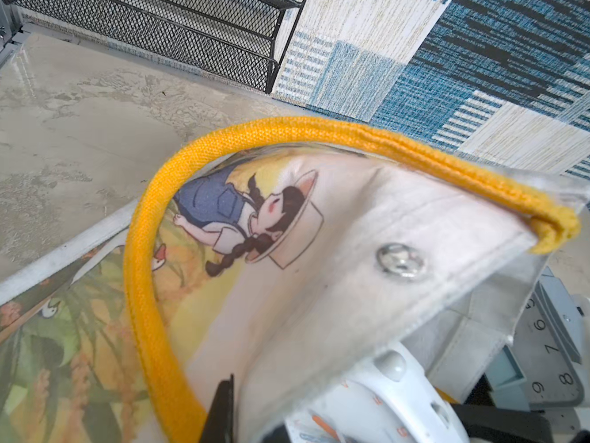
farthest of the spot at pixel [359, 140] and the spot at pixel [389, 20]: The spot at pixel [389, 20]
farthest of the spot at pixel [588, 95] and the yellow handle @ [141, 267]: The spot at pixel [588, 95]
the yellow handle @ [141, 267] distance from the spot at pixel [404, 285]: 114 mm
